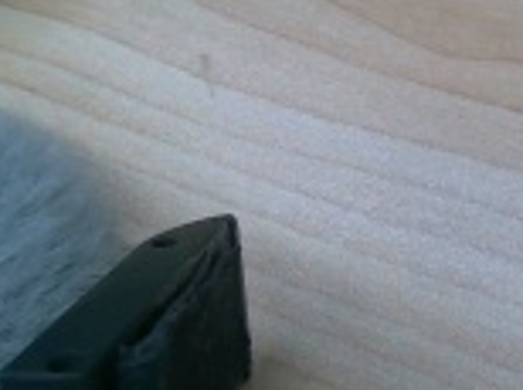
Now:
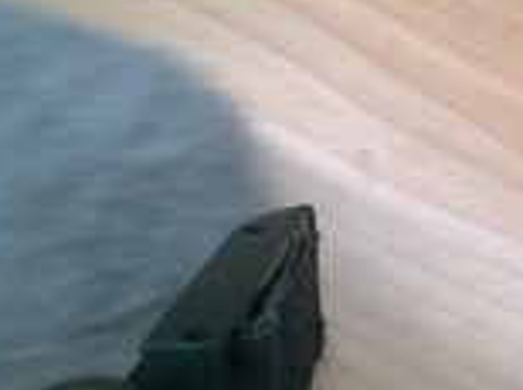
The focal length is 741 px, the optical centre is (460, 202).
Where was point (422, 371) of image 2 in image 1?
[286, 311]
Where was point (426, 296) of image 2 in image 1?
[288, 219]
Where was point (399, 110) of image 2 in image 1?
[248, 3]
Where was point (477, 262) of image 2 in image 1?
[351, 171]
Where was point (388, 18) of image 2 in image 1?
out of view
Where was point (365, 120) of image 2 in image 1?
[206, 19]
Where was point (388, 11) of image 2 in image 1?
out of view
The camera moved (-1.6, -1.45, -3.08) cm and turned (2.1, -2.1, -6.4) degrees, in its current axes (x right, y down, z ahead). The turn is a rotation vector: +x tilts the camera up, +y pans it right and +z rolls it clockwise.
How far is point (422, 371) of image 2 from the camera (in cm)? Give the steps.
Match in image 1: (286, 311)
Lens distortion: small
With the camera's turn undone = (286, 311) rotated by (-2.1, 2.1, 6.4) degrees = (301, 319)
Parallax in x = 301 − 422 = -121 px
Pixels from centre = 301 − 460 = -159 px
Depth = (focal length × move right − pixels from centre × move ahead) ÷ parallax = (741 × (-1.6) − (-159) × (-3.08)) ÷ (-121) = (-1185.6 − 489.72) ÷ (-121) = -1675.32 ÷ (-121) = 13.8 cm
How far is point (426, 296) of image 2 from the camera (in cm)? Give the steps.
Match in image 1: (288, 219)
Lens distortion: small
With the camera's turn undone = (288, 219) rotated by (-2.1, 2.1, 6.4) degrees = (314, 228)
Parallax in x = 314 − 426 = -112 px
Pixels from centre = 314 − 460 = -146 px
Depth = (focal length × move right − pixels from centre × move ahead) ÷ parallax = (741 × (-1.6) − (-146) × (-3.08)) ÷ (-112) = (-1185.6 − 449.68) ÷ (-112) = -1635.28 ÷ (-112) = 14.6 cm
